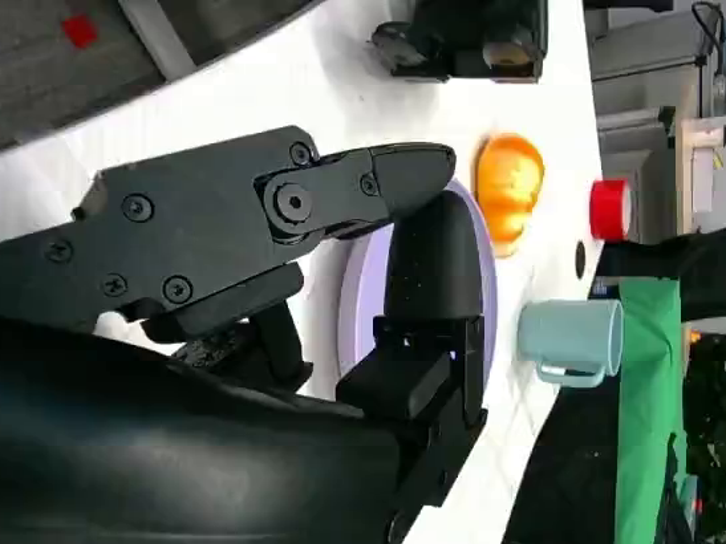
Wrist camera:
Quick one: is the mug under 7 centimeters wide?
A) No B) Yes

A

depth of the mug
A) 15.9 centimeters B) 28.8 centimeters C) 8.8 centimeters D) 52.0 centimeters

D

